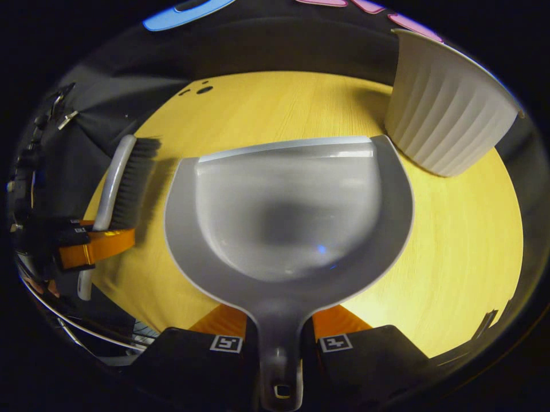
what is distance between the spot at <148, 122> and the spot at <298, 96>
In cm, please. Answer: 47.1
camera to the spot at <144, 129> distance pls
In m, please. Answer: 0.408
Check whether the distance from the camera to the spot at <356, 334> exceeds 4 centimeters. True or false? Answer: True
